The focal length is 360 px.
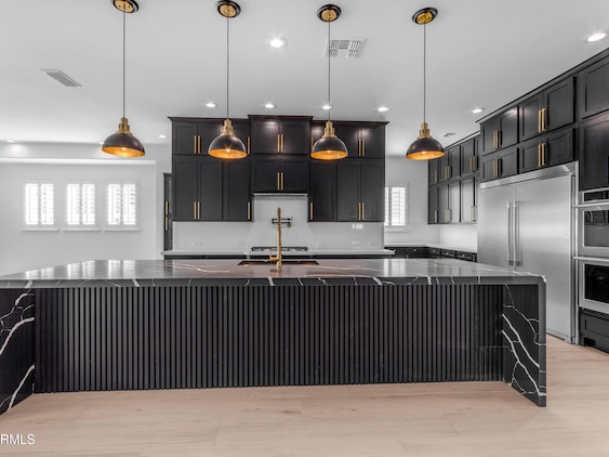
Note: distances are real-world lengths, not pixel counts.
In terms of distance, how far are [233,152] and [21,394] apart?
2.25 meters

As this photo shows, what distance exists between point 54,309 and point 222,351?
117 cm

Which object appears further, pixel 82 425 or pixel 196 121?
pixel 196 121

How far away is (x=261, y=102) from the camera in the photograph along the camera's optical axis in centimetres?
452

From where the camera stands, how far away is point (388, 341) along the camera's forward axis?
8.68ft

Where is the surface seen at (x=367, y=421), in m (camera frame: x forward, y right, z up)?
(2.12, 0.37, -1.14)

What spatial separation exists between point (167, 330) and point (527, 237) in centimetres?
395

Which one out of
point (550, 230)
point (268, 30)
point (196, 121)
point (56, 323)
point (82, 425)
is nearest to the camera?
point (82, 425)

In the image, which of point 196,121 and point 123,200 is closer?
point 196,121

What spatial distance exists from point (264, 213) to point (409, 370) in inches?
137

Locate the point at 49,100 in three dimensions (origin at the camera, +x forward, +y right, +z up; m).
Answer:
(4.43, -3.15, 1.58)

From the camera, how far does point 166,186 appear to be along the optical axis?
6.86m

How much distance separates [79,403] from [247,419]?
113 cm

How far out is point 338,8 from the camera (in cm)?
259

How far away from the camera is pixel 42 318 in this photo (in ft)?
8.02

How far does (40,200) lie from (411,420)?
25.9 ft

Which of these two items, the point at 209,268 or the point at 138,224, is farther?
the point at 138,224

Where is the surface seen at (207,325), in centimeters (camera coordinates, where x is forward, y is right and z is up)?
(256, -70, -69)

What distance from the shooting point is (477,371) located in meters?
2.67

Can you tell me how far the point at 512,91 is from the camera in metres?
4.13

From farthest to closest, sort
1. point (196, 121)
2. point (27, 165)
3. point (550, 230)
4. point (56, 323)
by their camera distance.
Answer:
point (27, 165) > point (196, 121) > point (550, 230) > point (56, 323)

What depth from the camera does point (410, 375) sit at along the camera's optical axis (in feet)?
8.70

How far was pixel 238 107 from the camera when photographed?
15.5 ft
